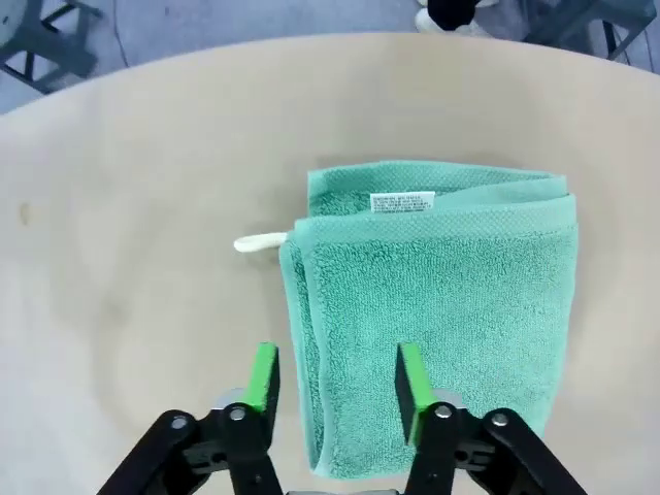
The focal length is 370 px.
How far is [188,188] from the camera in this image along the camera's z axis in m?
0.235

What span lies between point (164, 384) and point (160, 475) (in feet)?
0.647

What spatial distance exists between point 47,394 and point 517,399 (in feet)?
1.348

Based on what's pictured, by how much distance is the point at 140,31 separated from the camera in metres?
1.105

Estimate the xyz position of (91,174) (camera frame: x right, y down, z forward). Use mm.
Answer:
(-185, -62, 241)

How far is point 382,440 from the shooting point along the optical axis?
0.696ft

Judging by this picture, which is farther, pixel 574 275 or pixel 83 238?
pixel 83 238

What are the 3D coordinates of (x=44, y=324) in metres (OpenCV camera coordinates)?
(-0.260, 0.062, 0.264)

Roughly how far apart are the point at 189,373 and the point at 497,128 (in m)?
0.272

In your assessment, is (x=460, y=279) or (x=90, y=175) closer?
(x=460, y=279)

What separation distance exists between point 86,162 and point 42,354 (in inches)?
7.37

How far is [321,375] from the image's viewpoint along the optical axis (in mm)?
217

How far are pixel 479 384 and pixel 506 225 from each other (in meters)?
0.100

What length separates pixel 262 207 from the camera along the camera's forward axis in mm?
232

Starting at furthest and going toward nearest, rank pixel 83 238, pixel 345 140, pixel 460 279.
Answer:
1. pixel 83 238
2. pixel 345 140
3. pixel 460 279

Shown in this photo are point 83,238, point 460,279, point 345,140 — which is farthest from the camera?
point 83,238

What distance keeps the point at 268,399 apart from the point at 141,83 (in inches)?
9.50

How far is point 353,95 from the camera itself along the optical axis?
0.716 feet

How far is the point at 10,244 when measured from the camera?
25.9cm

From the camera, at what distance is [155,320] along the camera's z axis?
9.82 inches

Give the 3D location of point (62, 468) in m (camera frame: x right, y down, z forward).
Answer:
(-0.304, 0.240, 0.291)

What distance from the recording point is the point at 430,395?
10.5 cm

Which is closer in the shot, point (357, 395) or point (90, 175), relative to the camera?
point (357, 395)
